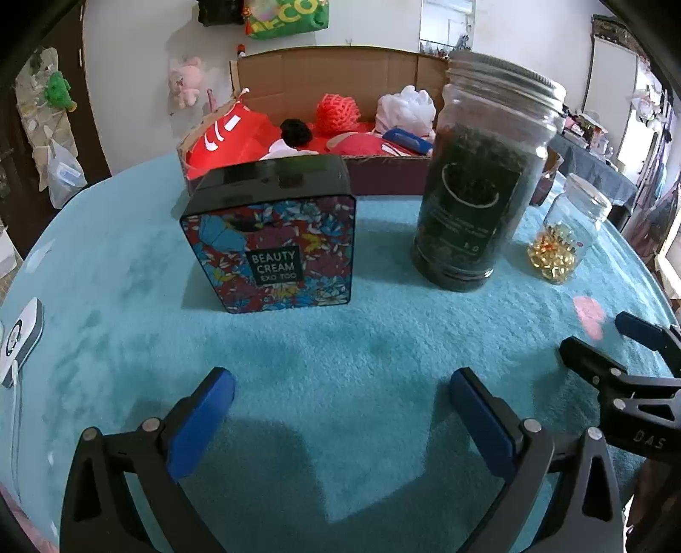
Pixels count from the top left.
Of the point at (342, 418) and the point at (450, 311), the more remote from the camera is the point at (450, 311).
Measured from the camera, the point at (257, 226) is 0.09 meters away.
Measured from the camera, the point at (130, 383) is 0.10 meters away.
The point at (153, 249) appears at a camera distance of 0.17 meters.
